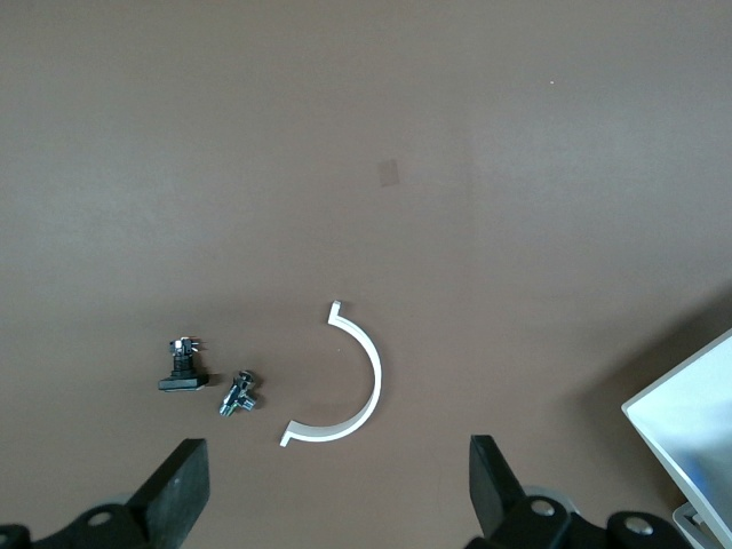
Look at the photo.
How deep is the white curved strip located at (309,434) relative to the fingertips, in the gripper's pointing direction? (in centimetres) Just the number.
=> 38.3
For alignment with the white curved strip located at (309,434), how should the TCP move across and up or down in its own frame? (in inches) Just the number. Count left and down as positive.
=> [+2.6, +6.6]
